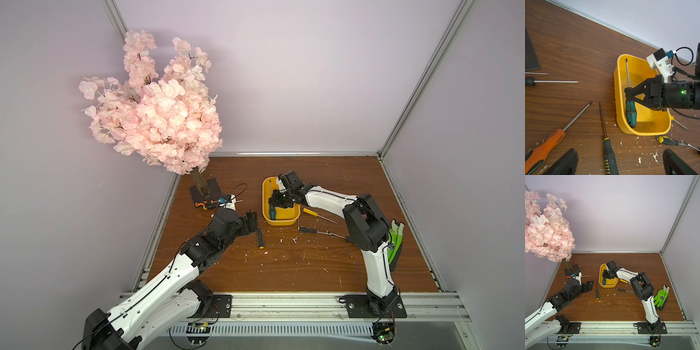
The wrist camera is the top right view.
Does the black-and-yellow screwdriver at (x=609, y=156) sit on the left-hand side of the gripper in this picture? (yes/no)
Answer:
yes
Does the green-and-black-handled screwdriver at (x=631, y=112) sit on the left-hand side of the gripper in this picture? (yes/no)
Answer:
no
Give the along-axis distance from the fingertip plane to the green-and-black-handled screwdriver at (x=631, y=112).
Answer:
Still 16 centimeters.
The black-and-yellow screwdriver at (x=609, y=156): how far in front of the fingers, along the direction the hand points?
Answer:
8 centimeters in the pointing direction.
